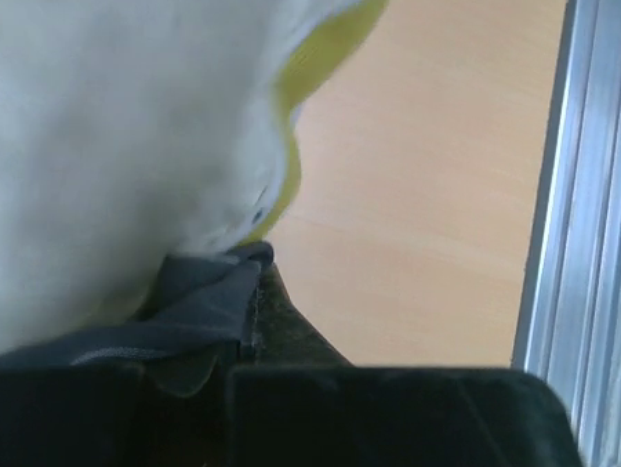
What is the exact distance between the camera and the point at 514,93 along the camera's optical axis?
0.320 m

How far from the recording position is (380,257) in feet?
0.907

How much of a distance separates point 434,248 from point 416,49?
109 mm

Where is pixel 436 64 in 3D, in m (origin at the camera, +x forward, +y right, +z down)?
(0.298, 0.070, -0.094)

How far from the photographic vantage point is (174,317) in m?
0.097

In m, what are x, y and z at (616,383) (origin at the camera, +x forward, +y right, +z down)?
(0.335, 0.182, 0.089)

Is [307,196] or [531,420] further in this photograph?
[307,196]

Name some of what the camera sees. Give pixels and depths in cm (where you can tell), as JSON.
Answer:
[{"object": "pinched grey cloth", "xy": [202, 301], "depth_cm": 10.6}, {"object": "white pillow", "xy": [47, 78]}]

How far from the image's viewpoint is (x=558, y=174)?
0.329 metres

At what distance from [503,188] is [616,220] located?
0.090 meters

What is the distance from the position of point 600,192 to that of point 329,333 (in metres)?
0.203

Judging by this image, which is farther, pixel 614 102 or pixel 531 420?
pixel 614 102

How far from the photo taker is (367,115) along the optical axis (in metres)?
0.279

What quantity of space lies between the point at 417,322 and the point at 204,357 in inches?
8.57

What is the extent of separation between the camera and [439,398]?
32mm

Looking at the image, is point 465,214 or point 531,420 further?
point 465,214

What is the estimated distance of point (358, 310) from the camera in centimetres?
27.0

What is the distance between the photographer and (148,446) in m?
0.044
